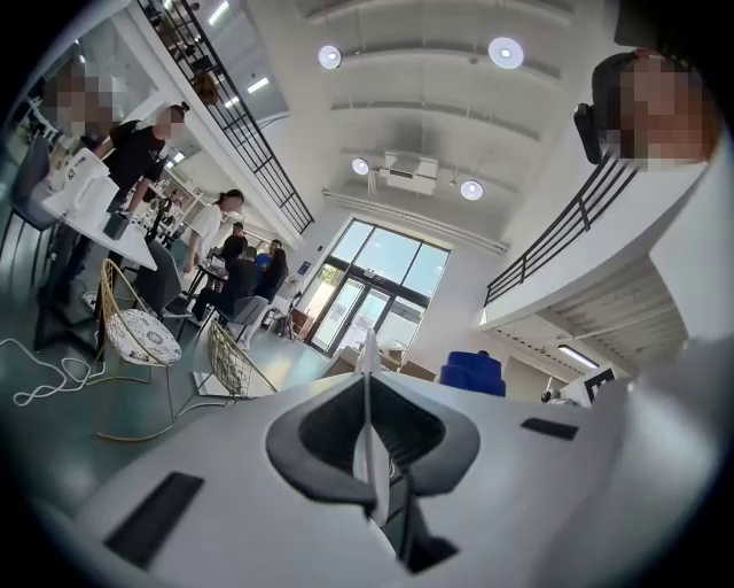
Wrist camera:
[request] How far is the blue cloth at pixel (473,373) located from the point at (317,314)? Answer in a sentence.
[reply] Taking depth into account, the blue cloth at pixel (473,373) and the point at (317,314) are 4.94 m apart.
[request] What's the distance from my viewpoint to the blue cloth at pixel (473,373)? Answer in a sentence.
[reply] The camera sees the blue cloth at pixel (473,373) at a depth of 0.16 m.
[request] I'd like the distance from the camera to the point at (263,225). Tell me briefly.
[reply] The point at (263,225) sits 4.75 m from the camera.
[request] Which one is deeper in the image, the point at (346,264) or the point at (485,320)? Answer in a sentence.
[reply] Of the point at (485,320) and the point at (346,264), the camera is farther from the point at (346,264).
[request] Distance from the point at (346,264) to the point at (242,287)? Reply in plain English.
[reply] Straight-line distance, the point at (242,287) to the point at (346,264): 3.67 m.
